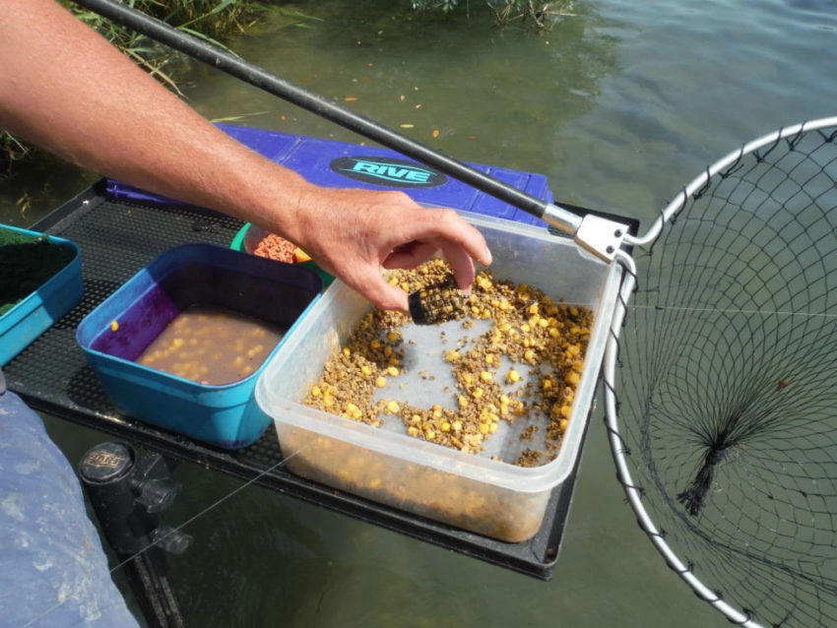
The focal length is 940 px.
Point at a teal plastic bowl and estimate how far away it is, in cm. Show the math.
Pixel: (162, 307)
Edge pixels: (113, 402), (289, 264)
Size in the image = sqrt((289 - 113)^2 + (402 - 264)^2) = 224 px
Real size ≈ 19.2 cm
Distance = focal length * real size / size in the image = 940 * 19.2 / 224 = 80.6 cm
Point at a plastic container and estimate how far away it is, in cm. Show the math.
Pixel: (418, 460)
Edge pixels: (291, 471), (616, 294)
Size in the image = sqrt((616 - 291)^2 + (471 - 294)^2) = 370 px
Real size ≈ 28.2 cm
Distance = focal length * real size / size in the image = 940 * 28.2 / 370 = 71.6 cm
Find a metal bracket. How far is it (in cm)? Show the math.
Pixel: (589, 230)
Edge pixels: (544, 211), (621, 244)
Size in the image = sqrt((621 - 544)^2 + (244 - 211)^2) = 84 px
Real size ≈ 6.5 cm
Distance = focal length * real size / size in the image = 940 * 6.5 / 84 = 72.7 cm
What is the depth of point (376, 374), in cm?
86.6
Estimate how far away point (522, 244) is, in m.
0.905
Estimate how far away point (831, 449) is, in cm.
107.1
